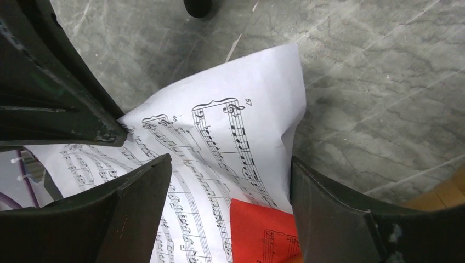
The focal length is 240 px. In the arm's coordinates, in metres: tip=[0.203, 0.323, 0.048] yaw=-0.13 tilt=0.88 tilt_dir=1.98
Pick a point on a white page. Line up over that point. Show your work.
White page: pixel (241, 109)
Going straight down, the gripper lands at: (227, 160)
Error right in the image: about 0.021 m
Error up in the image: about 0.033 m
Image right, in the arm's axes = (cos(yaw), sin(yaw)) = (cos(-0.13), sin(-0.13)) = (0.992, -0.130)
Image up, in the arm's axes = (-sin(yaw), cos(yaw)) = (0.130, 0.992)
Move = error right * image right + error up * image up = 0.021 * (0.992, -0.130) + 0.033 * (0.130, 0.992) = (0.025, 0.030) m
New position = tip + move = (0.203, 0.323) + (0.025, 0.030) = (0.228, 0.353) m
Length of the move = sqrt(0.025^2 + 0.030^2) = 0.039 m
Already lined up (within 0.02 m)? 0.039 >= 0.02, so no
